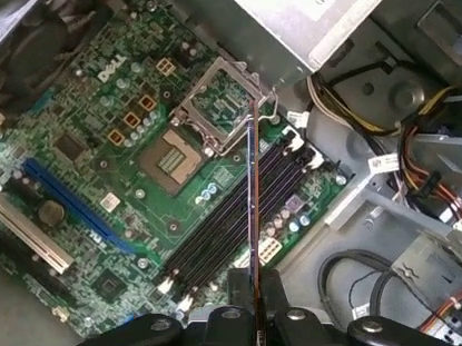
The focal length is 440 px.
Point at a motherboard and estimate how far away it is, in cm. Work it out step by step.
Location: (107, 197)
Endpoints: (39, 297), (244, 71)
Size in pixels = sqrt((244 - 39)^2 + (297 - 71)^2) = 305 px
Actual size: about 24.5 cm
Depth = focal length * actual size / size in pixels = 440 * 24.5 / 305 = 35.3 cm
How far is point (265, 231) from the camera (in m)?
0.352
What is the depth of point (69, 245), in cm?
35.4
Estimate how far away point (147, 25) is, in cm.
34.5
